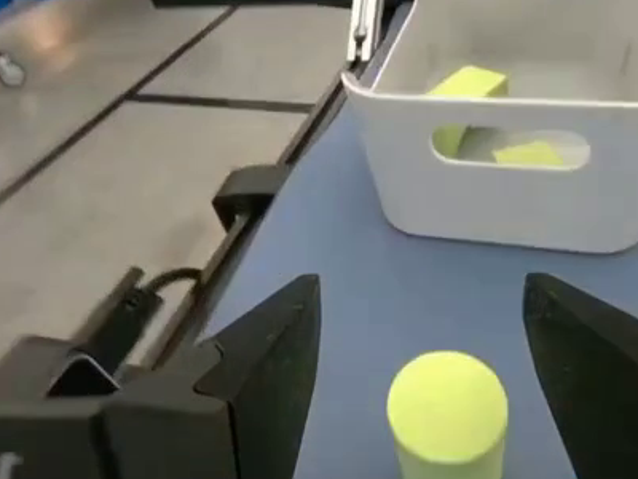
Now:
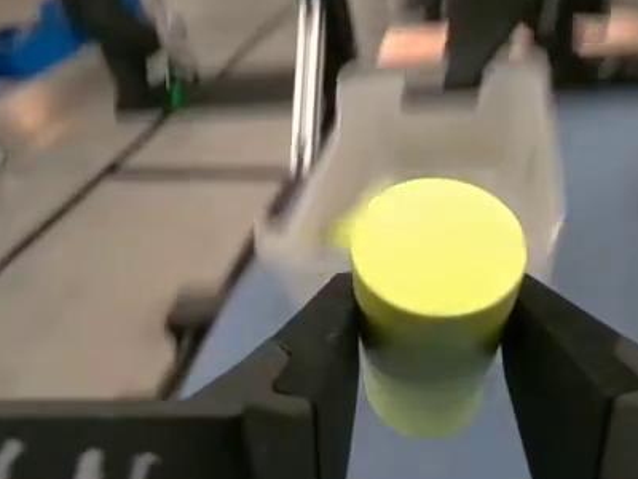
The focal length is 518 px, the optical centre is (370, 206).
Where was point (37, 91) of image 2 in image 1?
[58, 12]
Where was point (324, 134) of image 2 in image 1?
[386, 25]
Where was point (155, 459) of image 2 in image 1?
on the gripper
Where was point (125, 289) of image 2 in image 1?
[143, 213]
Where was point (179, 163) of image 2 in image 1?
[200, 93]
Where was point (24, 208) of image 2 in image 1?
[43, 128]
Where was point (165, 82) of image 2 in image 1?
out of view
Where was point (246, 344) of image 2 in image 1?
[307, 223]
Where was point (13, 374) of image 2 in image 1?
[31, 287]
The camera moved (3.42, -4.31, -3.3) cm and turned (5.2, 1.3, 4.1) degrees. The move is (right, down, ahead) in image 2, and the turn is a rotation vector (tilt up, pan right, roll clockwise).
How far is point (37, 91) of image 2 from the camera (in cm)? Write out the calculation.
Same point in image 1: (58, 12)
Lens distortion: small
Corrected for the turn = (58, 12) rotated by (-5.2, -1.3, -4.1) degrees = (39, 84)
Parallax in y = 84 - 91 = -7 px, too small to triangulate
Depth by eye ~ 311.9 cm
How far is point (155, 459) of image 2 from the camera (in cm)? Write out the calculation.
Same point in image 1: it moves with the camera, so can't triangulate
Depth by eye ~ 3.5 cm
